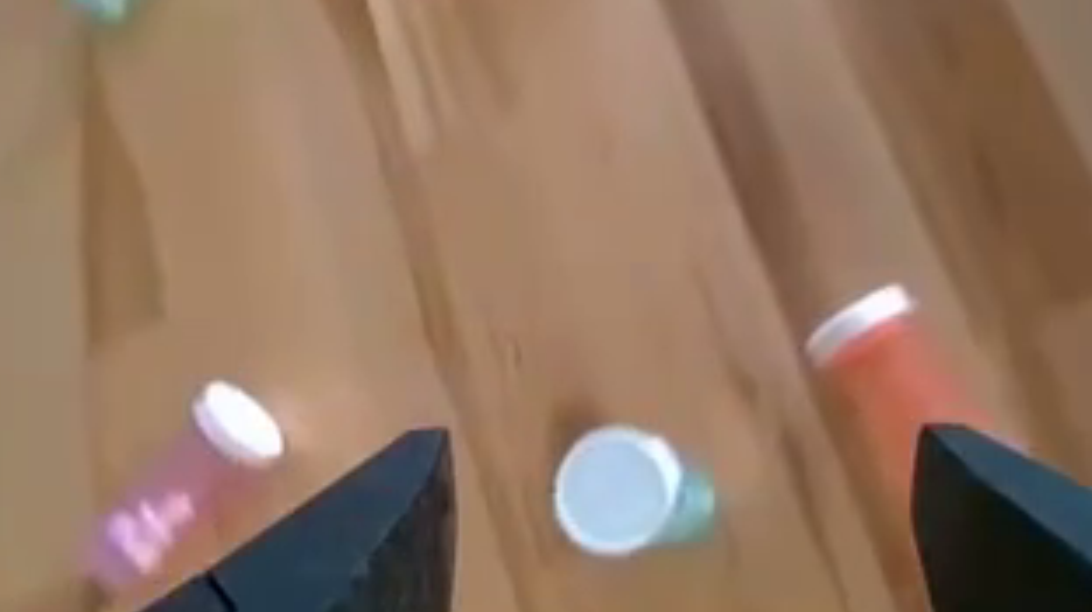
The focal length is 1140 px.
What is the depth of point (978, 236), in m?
0.29
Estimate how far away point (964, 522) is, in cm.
9.4
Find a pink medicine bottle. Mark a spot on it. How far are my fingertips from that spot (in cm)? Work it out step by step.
Where the fingertips would meet: at (708, 472), depth: about 10.9 cm
Pink medicine bottle: at (218, 452), depth: about 33.5 cm
Forward = object depth - fingertip depth = 33.5 - 10.9 = 22.6 cm
Right of the fingertips: about -12.3 cm
Down from the fingertips: about 3.3 cm
Total distance = sqrt(forward^2 + right^2 + down^2) = sqrt(22.6^2 + (-12.3)^2 + 3.3^2) = 25.9 cm
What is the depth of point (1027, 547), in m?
0.08
